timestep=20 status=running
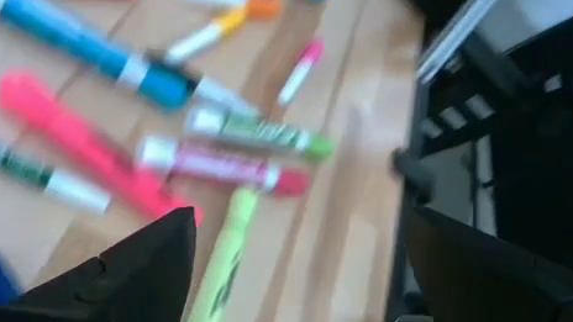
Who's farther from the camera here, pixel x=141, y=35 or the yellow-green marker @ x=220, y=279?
pixel x=141, y=35
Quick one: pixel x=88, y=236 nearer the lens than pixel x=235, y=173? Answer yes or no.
yes
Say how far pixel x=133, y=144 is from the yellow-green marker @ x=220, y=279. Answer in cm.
9.2 cm
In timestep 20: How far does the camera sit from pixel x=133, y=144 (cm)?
22.9 cm
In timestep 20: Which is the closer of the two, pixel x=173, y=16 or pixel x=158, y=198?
pixel x=158, y=198
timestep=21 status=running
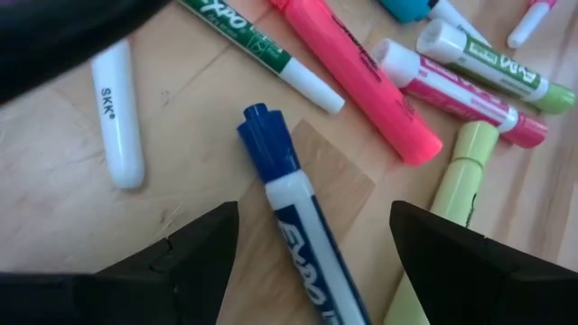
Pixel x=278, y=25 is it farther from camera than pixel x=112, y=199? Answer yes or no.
yes
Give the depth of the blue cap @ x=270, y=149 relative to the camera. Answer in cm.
10.0 cm
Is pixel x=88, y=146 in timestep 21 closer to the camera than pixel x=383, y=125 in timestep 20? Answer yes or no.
yes
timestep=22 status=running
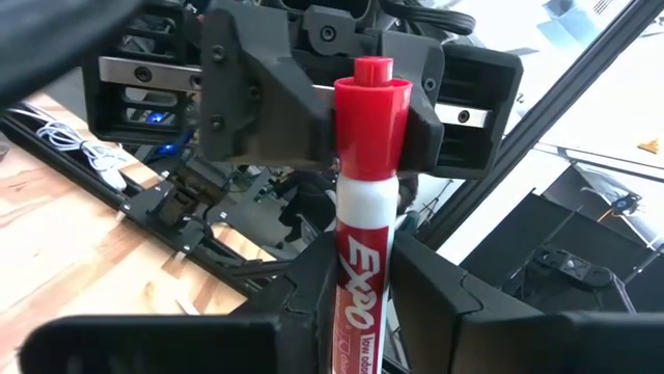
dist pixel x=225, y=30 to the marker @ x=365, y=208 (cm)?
8.4 cm
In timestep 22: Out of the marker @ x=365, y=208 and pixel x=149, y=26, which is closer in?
the marker @ x=365, y=208
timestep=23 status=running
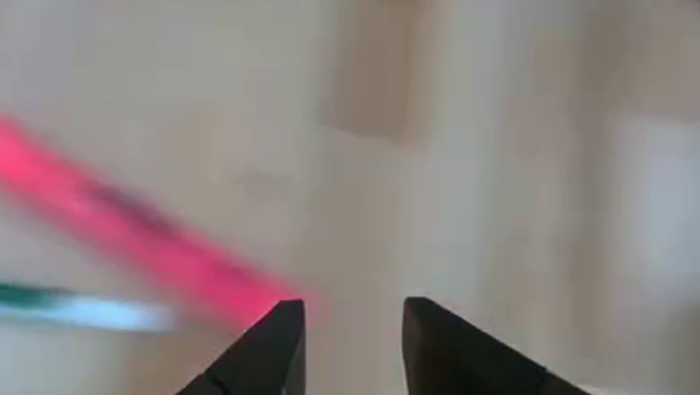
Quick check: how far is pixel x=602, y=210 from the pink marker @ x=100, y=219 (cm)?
18.6 cm
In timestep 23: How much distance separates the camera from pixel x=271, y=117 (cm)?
21.0 cm
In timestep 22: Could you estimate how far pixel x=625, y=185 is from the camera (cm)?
332.3 cm
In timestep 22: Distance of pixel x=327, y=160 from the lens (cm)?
8.2 cm
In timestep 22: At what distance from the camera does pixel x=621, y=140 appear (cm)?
251.6 cm
